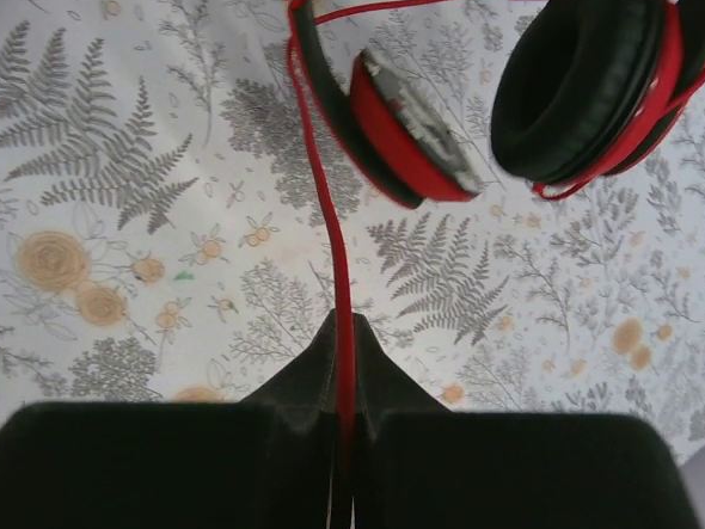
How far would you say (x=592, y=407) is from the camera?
0.507 meters

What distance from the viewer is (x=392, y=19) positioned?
32.5 centimetres

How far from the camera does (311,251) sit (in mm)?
352

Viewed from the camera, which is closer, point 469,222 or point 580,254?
point 469,222

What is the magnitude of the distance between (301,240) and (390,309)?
9.7 cm

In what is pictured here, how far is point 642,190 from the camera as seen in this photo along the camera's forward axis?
444 mm

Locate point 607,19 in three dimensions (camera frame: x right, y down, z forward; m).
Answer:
(0.096, -0.093, 0.176)

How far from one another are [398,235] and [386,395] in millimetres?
296

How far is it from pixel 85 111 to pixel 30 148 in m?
0.039

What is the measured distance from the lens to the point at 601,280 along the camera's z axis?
1.505 feet

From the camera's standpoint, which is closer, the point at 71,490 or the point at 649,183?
the point at 71,490

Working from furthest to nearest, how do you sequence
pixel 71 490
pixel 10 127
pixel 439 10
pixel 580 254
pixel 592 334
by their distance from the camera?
pixel 592 334 > pixel 580 254 > pixel 439 10 > pixel 10 127 > pixel 71 490

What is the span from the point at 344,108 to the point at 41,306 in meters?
0.238

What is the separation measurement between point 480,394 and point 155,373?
11.45 inches

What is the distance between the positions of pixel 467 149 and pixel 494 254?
96 millimetres

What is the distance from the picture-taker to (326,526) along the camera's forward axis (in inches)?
2.91

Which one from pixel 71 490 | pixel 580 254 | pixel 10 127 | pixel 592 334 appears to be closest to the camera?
pixel 71 490

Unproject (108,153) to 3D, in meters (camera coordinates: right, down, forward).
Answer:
(-0.153, -0.070, 0.291)

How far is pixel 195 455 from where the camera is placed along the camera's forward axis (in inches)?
1.25

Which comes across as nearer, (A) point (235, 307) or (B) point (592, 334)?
(A) point (235, 307)

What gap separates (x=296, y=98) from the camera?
306 mm

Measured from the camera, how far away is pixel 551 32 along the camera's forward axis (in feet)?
0.664

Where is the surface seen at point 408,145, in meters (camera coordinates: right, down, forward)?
(0.024, -0.051, 0.202)
